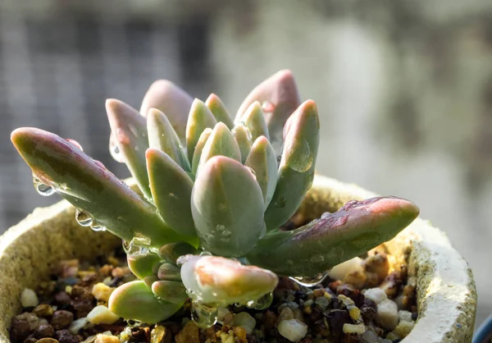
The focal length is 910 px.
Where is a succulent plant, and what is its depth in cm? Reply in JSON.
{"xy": [208, 198], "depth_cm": 12.7}
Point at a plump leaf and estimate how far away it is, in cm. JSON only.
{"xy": [92, 187], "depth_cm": 13.5}
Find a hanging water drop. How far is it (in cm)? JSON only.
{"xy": [310, 279], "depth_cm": 14.2}
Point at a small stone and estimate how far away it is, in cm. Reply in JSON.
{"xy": [102, 316], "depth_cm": 15.2}
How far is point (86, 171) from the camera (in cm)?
13.3
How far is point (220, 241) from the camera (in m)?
0.133
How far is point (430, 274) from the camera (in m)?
0.151
